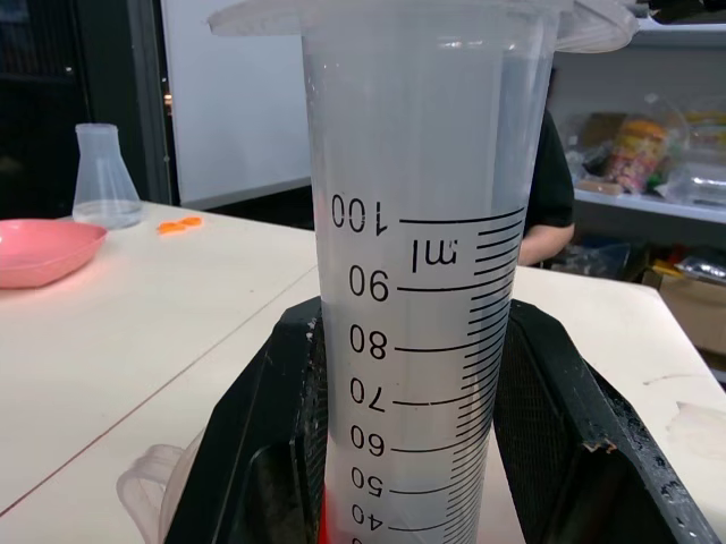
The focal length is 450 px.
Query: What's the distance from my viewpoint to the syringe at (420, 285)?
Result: Approx. 2.6 inches
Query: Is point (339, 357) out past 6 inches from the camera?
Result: Nope
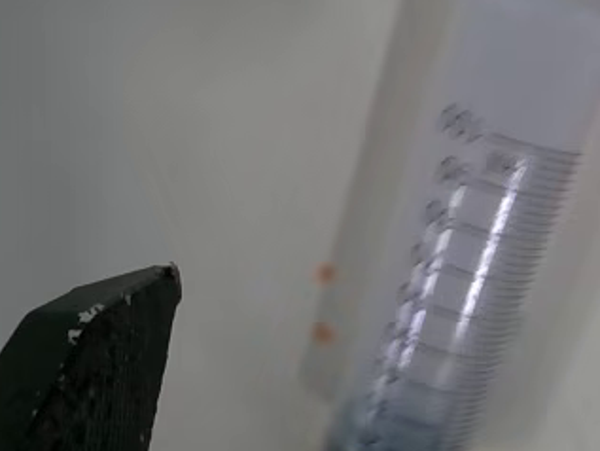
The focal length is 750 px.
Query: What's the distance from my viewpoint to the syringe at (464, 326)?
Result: Approx. 6.2 inches
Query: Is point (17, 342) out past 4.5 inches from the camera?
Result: Nope
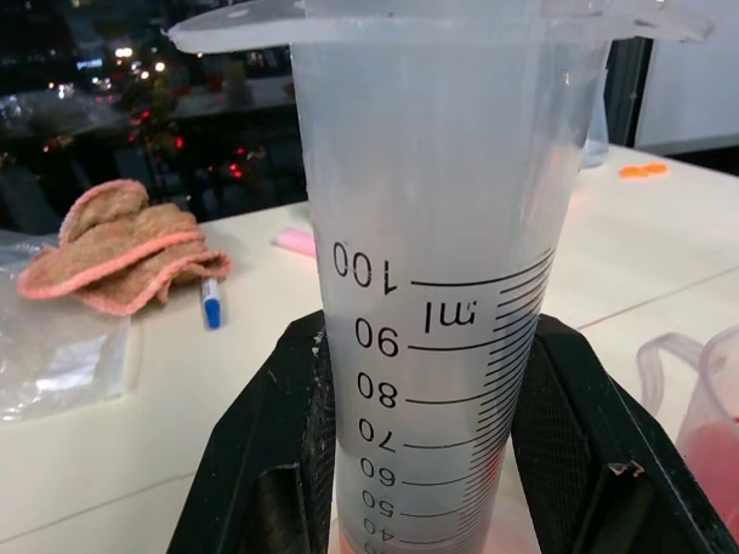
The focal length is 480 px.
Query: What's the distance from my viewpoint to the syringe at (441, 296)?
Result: Approx. 2.4 inches
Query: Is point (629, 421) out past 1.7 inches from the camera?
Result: Yep
